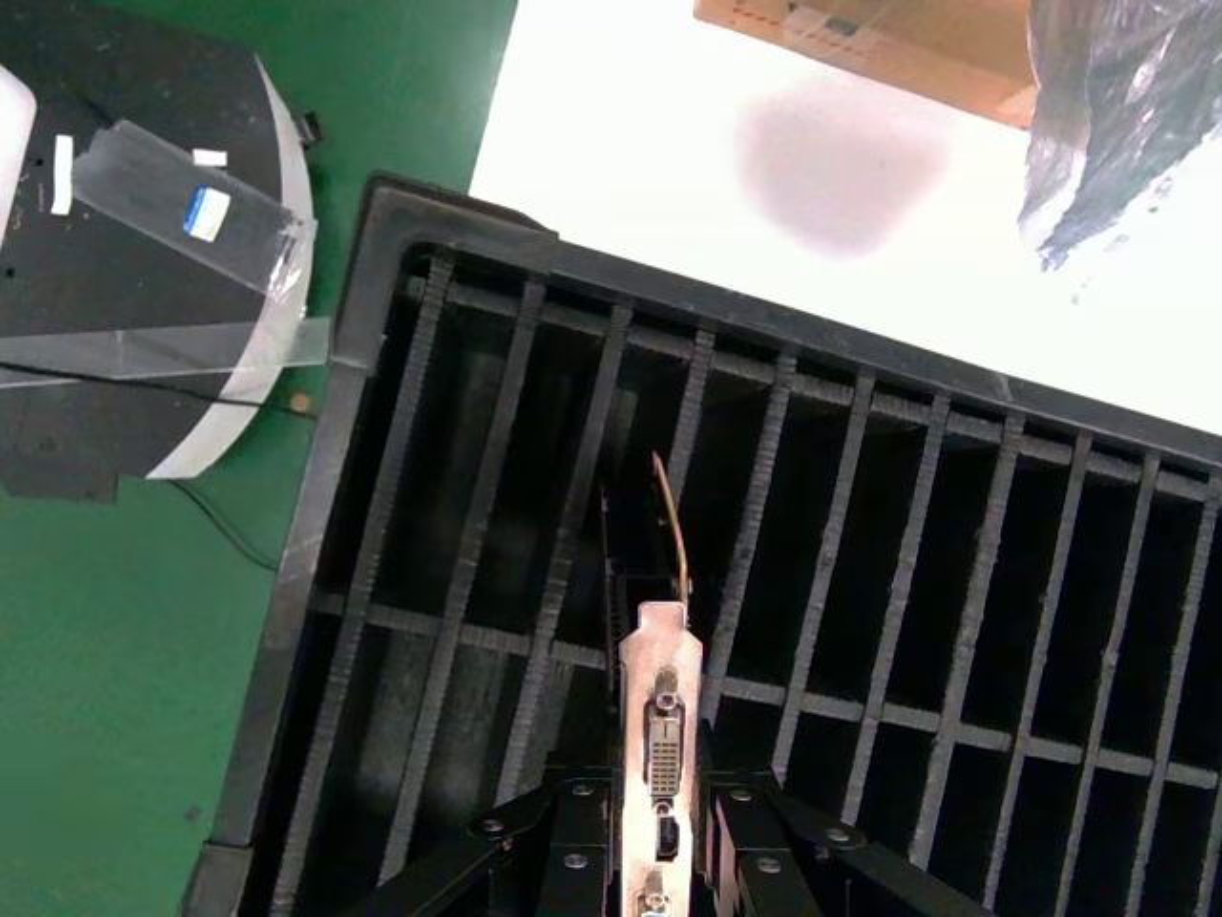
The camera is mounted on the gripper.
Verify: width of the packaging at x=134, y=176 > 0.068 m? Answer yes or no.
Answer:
yes
